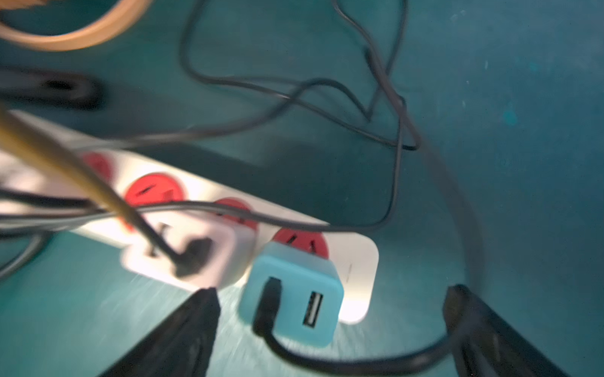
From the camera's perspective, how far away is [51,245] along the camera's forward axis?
0.642 feet

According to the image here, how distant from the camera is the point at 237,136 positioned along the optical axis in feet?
0.63

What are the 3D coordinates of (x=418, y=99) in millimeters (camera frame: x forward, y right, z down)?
(190, 93, -67)

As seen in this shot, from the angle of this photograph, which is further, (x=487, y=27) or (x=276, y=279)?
(x=487, y=27)

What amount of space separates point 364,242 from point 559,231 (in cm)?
16.5

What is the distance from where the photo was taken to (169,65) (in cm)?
19.5

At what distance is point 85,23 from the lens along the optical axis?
19.6cm

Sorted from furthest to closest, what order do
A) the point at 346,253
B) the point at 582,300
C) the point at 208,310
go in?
the point at 582,300
the point at 346,253
the point at 208,310

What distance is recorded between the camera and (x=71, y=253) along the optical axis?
0.640ft

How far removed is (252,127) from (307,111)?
43 millimetres

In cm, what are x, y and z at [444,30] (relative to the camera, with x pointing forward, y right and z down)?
(19.0, 11.9, -12.3)

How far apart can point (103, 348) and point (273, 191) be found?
147 mm

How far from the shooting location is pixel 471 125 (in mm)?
189

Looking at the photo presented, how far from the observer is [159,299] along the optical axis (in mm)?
194

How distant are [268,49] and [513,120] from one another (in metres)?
0.20

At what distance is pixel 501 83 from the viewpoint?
18.9 centimetres

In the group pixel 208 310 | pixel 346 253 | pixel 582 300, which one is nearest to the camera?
pixel 208 310

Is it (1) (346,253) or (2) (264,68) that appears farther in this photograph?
(2) (264,68)

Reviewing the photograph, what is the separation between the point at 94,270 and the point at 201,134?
0.11 m

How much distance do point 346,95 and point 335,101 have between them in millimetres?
10

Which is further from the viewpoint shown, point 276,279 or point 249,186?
point 249,186

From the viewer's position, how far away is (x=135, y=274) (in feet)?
0.64

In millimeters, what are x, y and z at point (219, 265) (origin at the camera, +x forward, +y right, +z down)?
(125, -37, 32)
